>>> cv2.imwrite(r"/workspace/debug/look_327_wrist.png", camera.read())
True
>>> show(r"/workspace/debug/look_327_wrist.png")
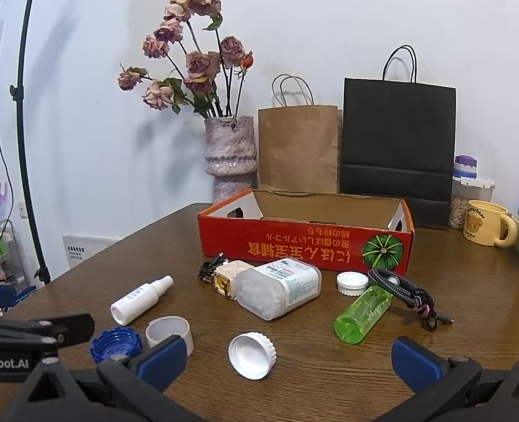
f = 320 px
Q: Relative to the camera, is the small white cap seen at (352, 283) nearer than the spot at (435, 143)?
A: Yes.
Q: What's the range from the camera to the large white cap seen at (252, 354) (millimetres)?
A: 253 millimeters.
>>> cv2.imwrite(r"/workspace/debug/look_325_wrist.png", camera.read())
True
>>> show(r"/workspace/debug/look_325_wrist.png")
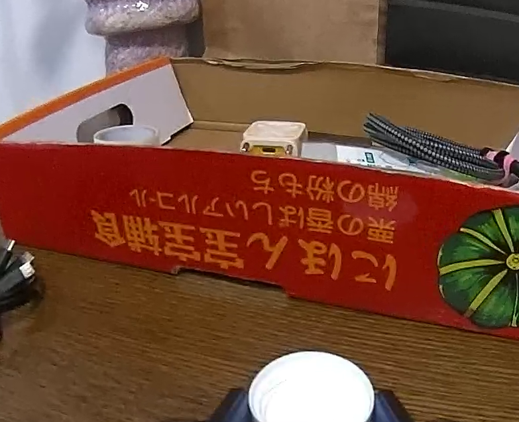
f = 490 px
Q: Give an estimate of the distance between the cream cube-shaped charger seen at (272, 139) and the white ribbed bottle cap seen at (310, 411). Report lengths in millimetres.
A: 223 millimeters.
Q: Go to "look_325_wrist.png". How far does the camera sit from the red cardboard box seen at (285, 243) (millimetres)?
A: 212 millimeters.
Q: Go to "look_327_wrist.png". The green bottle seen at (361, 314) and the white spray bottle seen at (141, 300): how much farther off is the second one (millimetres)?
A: 63 millimeters.
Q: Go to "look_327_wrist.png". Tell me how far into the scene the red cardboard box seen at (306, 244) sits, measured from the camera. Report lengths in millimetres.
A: 450 millimeters.
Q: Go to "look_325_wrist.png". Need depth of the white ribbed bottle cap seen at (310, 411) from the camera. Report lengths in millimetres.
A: 135 millimeters.
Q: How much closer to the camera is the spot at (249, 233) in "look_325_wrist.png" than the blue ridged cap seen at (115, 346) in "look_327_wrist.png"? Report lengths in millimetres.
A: 57 millimeters.
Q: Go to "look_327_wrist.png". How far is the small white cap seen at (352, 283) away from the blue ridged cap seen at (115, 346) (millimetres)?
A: 289 millimeters.
